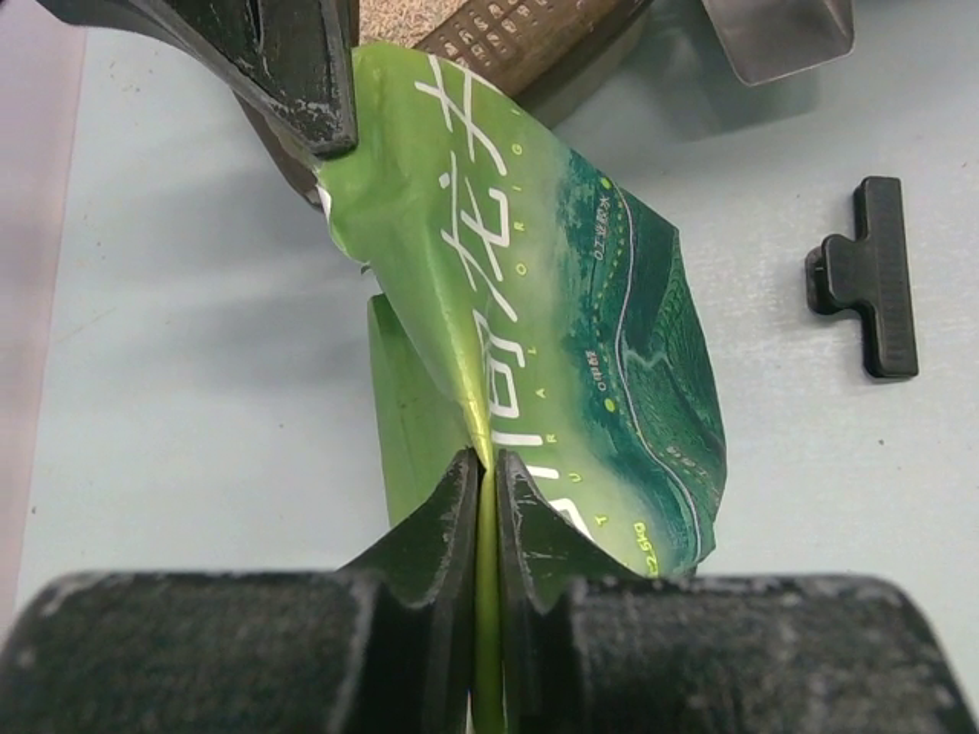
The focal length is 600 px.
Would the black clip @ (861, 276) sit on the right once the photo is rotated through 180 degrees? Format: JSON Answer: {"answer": "no"}
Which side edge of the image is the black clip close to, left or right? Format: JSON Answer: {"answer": "right"}
